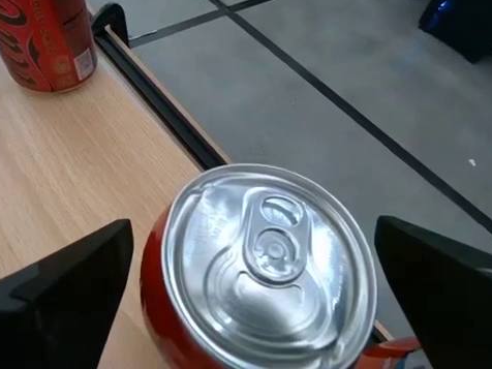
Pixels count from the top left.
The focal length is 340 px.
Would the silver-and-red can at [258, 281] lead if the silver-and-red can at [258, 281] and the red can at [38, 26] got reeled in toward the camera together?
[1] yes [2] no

1

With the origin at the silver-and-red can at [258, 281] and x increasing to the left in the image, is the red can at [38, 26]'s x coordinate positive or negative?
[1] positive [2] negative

1

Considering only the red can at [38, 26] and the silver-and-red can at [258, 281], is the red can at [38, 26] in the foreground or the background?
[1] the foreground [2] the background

2

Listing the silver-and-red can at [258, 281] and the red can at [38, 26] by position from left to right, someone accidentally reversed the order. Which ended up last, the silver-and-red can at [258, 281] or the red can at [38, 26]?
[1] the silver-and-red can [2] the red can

2

